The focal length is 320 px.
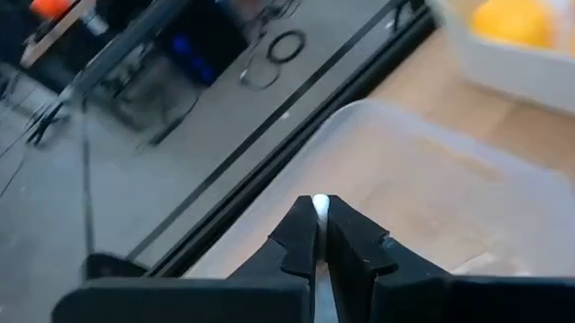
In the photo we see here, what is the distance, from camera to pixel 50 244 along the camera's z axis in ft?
7.328

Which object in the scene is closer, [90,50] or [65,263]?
[65,263]

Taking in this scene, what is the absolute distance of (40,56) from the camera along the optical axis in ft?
7.043

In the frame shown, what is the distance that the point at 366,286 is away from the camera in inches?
2.44

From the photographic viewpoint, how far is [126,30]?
2.014m

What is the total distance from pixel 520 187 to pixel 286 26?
2.168 meters

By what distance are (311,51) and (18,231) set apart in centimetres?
278.4

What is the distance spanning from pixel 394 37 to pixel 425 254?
20.7cm

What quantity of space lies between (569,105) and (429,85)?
10.2 cm

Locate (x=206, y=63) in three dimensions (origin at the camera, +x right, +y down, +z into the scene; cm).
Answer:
(-55.9, -67.8, 219.1)

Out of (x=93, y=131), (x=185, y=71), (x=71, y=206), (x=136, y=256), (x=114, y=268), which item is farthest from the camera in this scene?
(x=93, y=131)

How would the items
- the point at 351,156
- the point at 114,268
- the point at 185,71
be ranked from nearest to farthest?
the point at 351,156 < the point at 114,268 < the point at 185,71

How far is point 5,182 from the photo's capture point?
3267 millimetres

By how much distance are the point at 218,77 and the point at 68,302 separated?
2367 mm

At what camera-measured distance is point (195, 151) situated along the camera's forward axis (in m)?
1.939

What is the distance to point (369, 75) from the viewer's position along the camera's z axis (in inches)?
12.07

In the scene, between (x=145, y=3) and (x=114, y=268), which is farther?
(x=145, y=3)

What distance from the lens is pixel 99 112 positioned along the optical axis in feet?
10.134

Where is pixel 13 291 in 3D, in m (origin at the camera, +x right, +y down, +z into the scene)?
(-1.871, 0.884, 2.150)

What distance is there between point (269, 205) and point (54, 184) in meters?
3.162

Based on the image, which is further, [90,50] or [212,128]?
[90,50]

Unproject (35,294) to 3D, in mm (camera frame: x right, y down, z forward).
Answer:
(-1590, 838, 1989)

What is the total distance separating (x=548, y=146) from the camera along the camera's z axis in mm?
210
